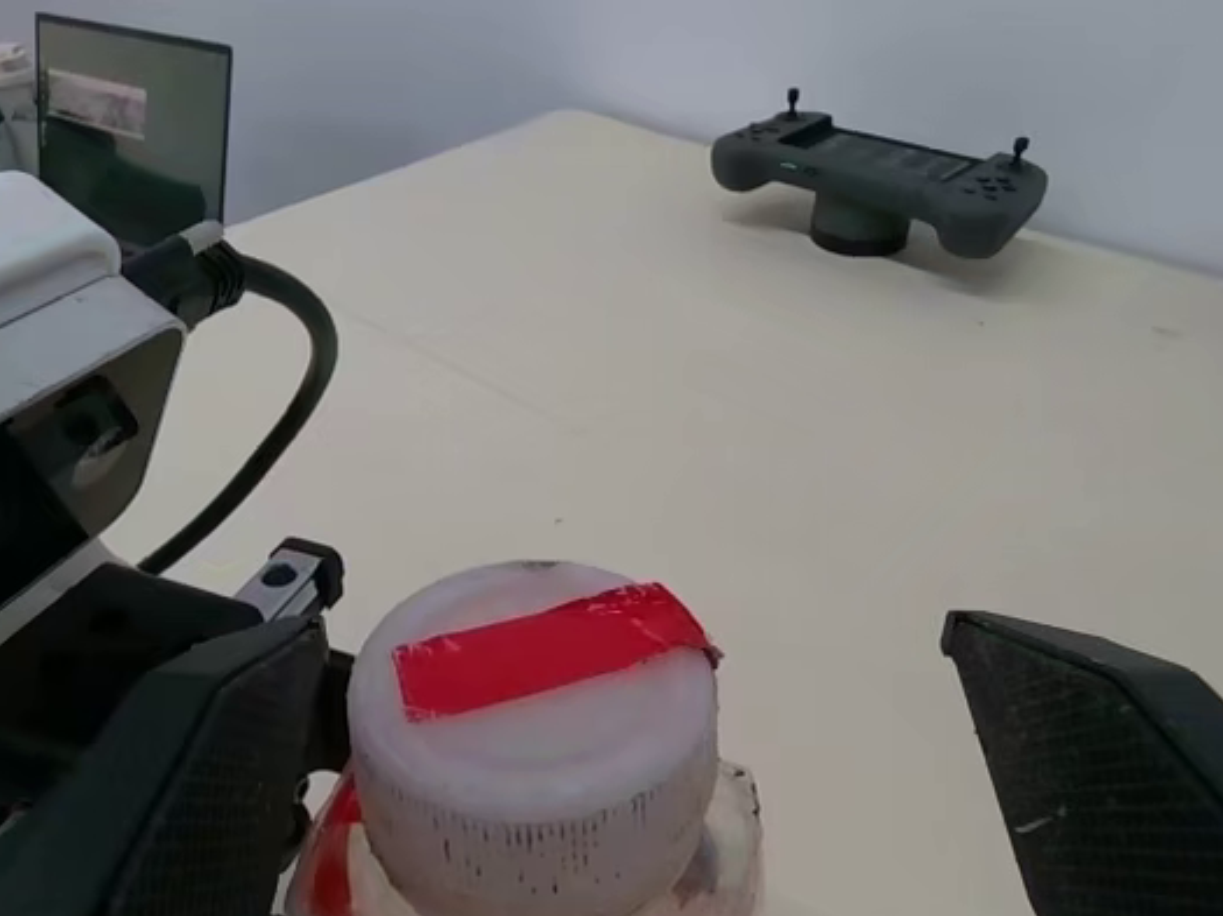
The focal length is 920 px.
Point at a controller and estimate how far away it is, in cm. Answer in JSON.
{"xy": [874, 185], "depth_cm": 56.8}
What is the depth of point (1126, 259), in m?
0.59
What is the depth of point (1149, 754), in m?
0.07
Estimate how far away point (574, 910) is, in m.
0.10
